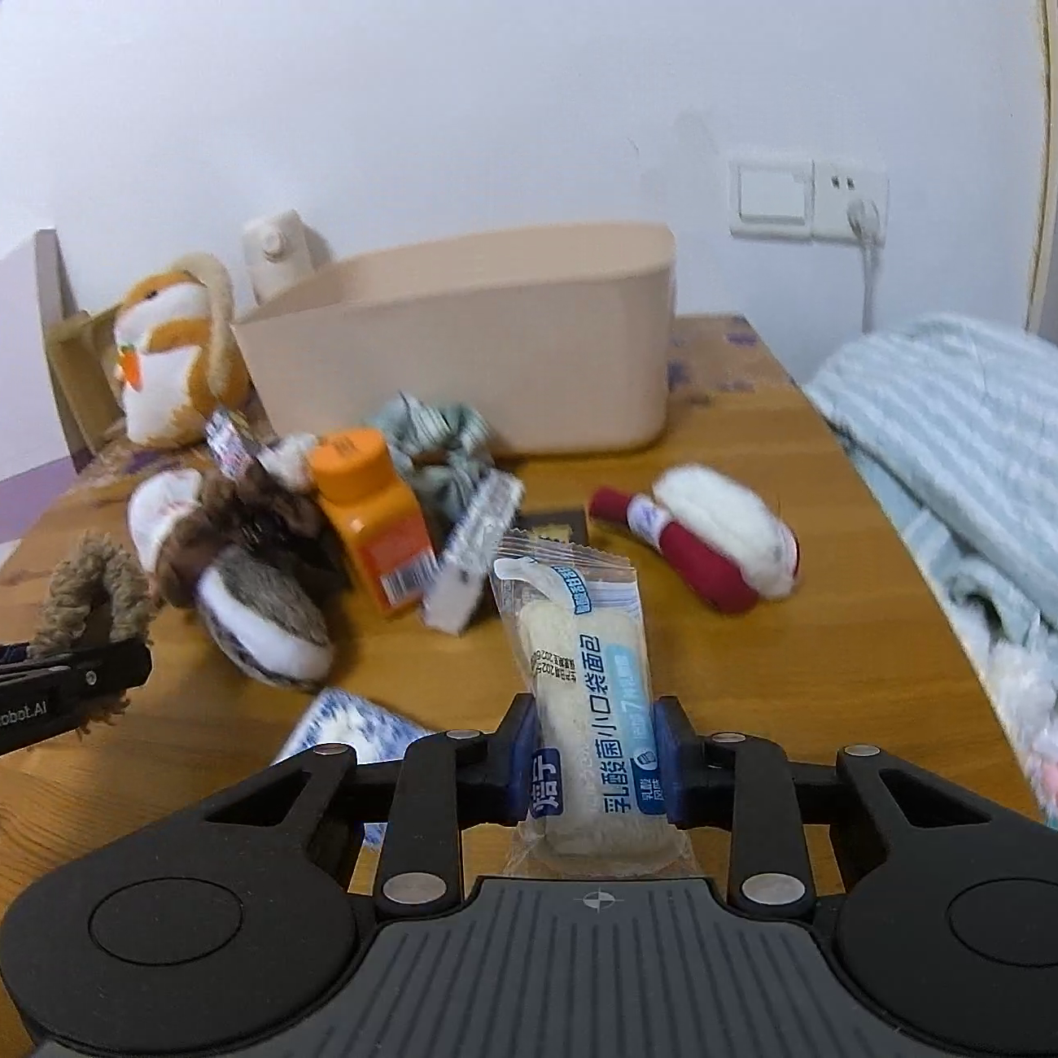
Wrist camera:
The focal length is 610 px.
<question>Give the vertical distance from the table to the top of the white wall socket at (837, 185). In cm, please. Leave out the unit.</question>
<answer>16.5</answer>
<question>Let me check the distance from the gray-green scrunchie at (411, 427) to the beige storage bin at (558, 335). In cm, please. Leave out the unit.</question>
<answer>9.6</answer>
